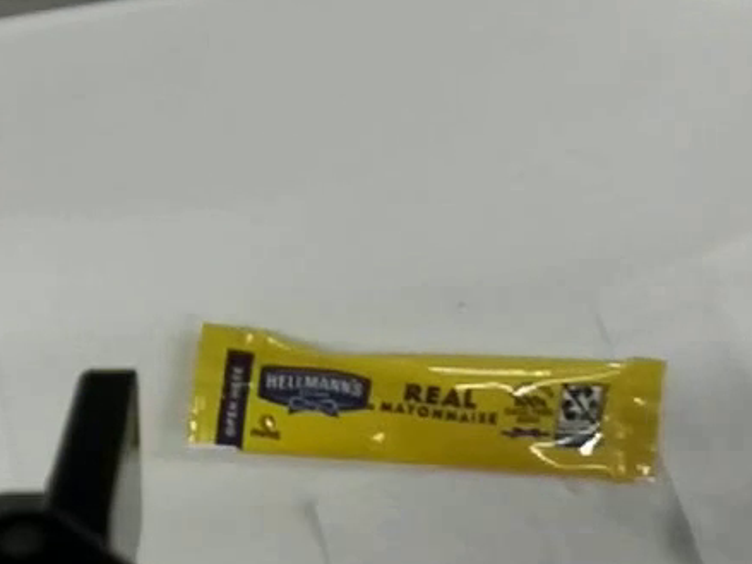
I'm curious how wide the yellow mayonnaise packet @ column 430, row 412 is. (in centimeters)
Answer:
2.6 cm
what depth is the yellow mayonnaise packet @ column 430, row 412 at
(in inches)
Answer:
11.3 in
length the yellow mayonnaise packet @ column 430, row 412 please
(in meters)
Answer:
0.111 m
